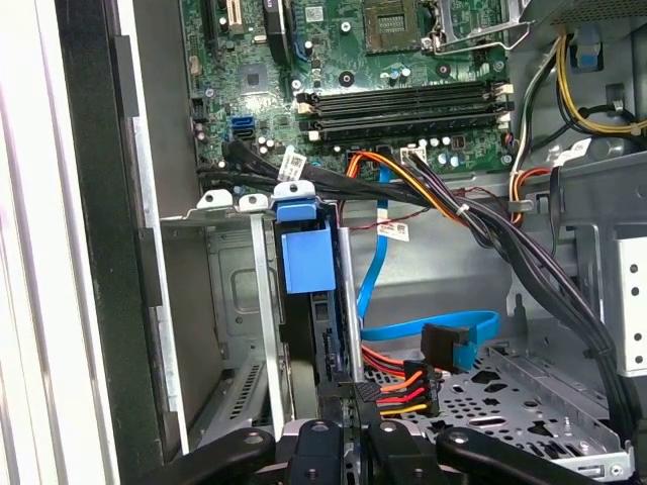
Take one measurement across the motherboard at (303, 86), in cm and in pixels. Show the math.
True size ≈ 23.8 cm
Edge pixels: (190, 86), (505, 86)
Size in pixels = 505 - 190 = 315 px
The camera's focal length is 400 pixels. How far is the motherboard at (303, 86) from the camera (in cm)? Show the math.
Distance from the camera = focal length * true size / size in pixels = 400 * 23.8 / 315 = 30.2 cm
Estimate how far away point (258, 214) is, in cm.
17.4
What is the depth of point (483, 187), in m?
0.319
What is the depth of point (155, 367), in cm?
16.1
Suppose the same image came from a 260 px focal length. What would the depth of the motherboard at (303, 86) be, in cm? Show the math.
Distance from the camera = focal length * true size / size in pixels = 260 * 23.8 / 315 = 19.6 cm
